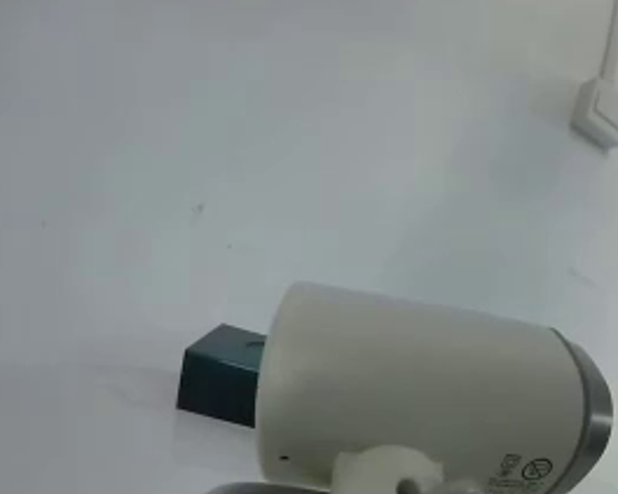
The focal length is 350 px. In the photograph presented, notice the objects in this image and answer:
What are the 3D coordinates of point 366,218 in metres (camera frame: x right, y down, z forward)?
(0.078, -0.040, 0.501)

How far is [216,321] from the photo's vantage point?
1.645 ft

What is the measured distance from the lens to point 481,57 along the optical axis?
0.507m

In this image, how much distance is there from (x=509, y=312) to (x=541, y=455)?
471 mm

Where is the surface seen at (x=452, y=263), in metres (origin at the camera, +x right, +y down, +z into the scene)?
(0.207, 0.016, 0.495)

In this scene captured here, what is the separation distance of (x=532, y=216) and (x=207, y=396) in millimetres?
518

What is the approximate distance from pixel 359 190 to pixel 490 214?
19.5cm

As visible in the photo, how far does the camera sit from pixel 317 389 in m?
0.095

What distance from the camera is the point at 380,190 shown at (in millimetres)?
502

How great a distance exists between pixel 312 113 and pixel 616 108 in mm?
468

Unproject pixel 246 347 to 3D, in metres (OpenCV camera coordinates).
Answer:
(-0.076, 0.116, 0.413)

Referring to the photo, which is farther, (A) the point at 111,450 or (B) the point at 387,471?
(A) the point at 111,450

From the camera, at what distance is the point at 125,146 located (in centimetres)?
51.5

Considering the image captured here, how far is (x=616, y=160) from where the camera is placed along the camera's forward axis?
19.50 inches

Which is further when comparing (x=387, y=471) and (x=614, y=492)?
(x=614, y=492)

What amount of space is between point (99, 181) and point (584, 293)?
0.768 meters

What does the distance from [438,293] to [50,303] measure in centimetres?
59.1

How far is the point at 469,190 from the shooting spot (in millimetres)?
499

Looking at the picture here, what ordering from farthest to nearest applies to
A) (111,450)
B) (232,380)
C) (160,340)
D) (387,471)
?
(160,340)
(232,380)
(111,450)
(387,471)

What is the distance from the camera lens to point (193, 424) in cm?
33.4

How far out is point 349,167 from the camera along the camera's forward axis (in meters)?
0.504

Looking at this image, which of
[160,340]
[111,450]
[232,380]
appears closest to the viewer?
[111,450]
